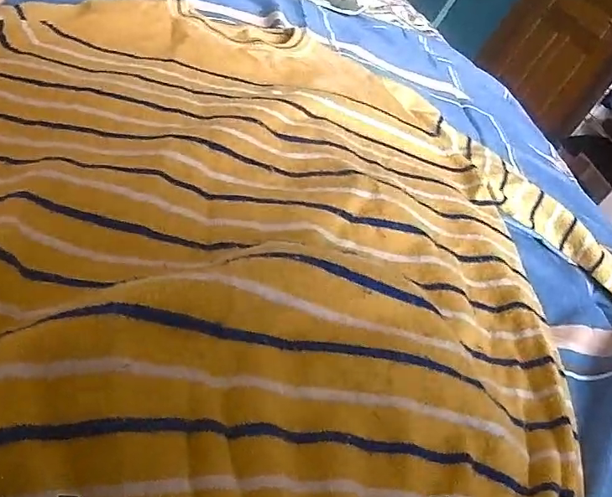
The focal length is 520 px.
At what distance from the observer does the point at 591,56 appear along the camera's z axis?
237.1 cm

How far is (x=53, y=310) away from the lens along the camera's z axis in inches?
6.80

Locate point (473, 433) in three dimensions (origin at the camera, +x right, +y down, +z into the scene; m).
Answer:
(0.079, 0.082, 0.218)

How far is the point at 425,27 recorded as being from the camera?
3.474 feet

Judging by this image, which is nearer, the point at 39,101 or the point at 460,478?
the point at 460,478

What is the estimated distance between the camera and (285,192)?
1.015 feet

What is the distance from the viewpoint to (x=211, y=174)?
11.59 inches

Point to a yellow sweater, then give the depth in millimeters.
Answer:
(191,308), 184 millimeters

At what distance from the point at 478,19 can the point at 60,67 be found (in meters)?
3.444

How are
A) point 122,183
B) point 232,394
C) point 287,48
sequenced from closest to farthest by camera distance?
1. point 232,394
2. point 122,183
3. point 287,48

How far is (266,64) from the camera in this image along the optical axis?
1.486 feet

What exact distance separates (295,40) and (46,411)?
1.579ft

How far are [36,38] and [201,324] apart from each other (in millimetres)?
282

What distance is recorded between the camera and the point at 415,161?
0.423m

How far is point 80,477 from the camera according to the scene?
12.7 centimetres

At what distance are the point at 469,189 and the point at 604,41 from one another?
8.628 ft

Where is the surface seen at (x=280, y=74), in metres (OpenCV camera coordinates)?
(-0.019, -0.158, 0.446)

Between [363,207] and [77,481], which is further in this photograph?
[363,207]
